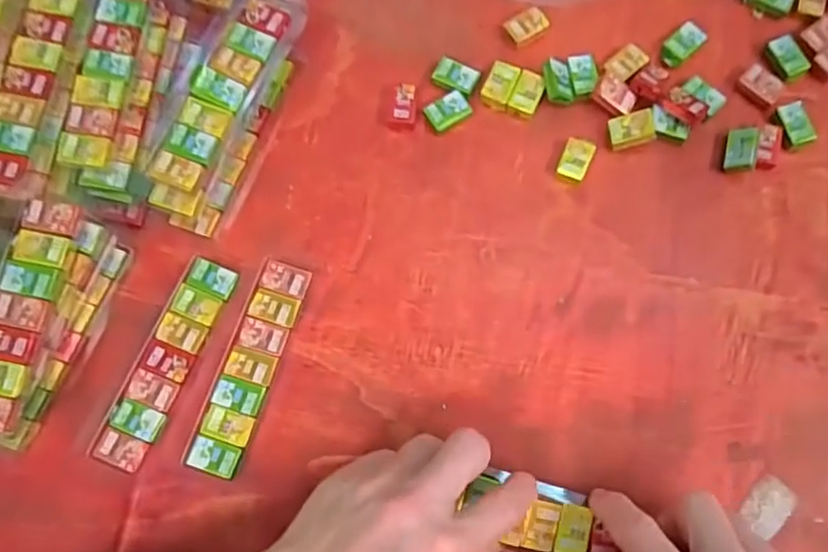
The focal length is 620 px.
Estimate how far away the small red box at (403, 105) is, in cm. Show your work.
Endpoints: (407, 83), (400, 127)
Physical size ~ 2.6 cm
Size in the image = sqrt((407 - 400)**2 + (127 - 83)**2) = 45 px
Distance = focal length * physical size / size in the image = 620 * 2.6 / 45 = 35.8 cm
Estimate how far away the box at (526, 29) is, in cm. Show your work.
Endpoints: (509, 37), (544, 12)
Physical size ~ 2.6 cm
Size in the image = sqrt((544 - 509)**2 + (37 - 12)**2) = 43 px
Distance = focal length * physical size / size in the image = 620 * 2.6 / 43 = 37.5 cm
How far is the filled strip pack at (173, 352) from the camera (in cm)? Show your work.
Endpoints: (217, 262), (113, 467)
Physical size ~ 12.4 cm
Size in the image = sqrt((217 - 113)**2 + (467 - 262)**2) = 230 px
Distance = focal length * physical size / size in the image = 620 * 12.4 / 230 = 33.4 cm
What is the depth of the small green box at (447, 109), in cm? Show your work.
Endpoints: (427, 123), (467, 99)
Physical size ~ 2.8 cm
Size in the image = sqrt((467 - 427)**2 + (123 - 99)**2) = 47 px
Distance = focal length * physical size / size in the image = 620 * 2.8 / 47 = 36.9 cm
